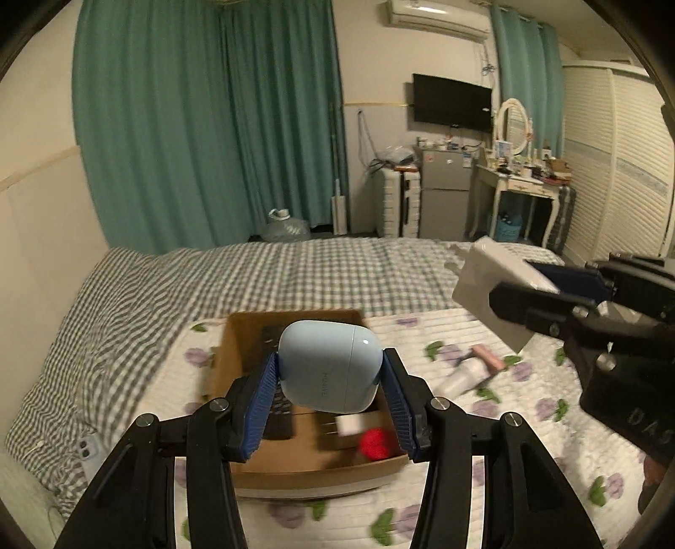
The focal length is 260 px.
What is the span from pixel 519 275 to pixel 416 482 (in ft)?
0.88

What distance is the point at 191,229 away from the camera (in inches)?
52.41

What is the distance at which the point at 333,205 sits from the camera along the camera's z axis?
7.335ft

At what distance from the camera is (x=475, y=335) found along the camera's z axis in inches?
16.36

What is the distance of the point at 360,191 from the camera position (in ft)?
6.98

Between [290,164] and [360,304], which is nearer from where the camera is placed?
[360,304]

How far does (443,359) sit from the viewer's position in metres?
0.39

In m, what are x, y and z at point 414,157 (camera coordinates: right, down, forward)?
(0.617, -0.926, 1.599)

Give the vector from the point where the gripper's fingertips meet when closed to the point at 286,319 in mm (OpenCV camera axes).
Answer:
(-55, 8, 217)

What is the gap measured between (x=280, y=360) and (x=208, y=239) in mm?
1619

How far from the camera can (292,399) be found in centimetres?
11.7

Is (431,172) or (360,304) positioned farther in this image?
(431,172)

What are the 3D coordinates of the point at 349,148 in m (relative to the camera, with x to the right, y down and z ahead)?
(0.180, -1.155, 1.916)

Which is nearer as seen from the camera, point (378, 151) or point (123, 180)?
point (123, 180)

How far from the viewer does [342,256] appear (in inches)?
23.11

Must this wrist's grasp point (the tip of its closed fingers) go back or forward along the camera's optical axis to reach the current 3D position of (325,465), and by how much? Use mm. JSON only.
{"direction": "forward", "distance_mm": 126}

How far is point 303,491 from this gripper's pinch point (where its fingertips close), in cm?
17.0

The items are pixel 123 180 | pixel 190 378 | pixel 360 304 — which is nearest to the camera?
pixel 190 378

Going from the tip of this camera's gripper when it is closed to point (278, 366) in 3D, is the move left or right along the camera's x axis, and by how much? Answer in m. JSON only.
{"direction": "left", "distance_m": 0.022}

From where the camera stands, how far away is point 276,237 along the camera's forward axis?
1.67 m

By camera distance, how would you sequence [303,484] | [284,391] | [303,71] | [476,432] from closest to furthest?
[476,432] < [284,391] < [303,484] < [303,71]

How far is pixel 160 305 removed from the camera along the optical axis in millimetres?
467

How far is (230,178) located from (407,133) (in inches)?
57.93

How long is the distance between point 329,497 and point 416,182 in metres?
1.84

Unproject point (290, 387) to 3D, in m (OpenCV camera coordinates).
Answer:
(-0.017, 0.046, 0.113)

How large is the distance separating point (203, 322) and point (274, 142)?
1.99 m

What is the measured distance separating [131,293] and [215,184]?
132.3 centimetres
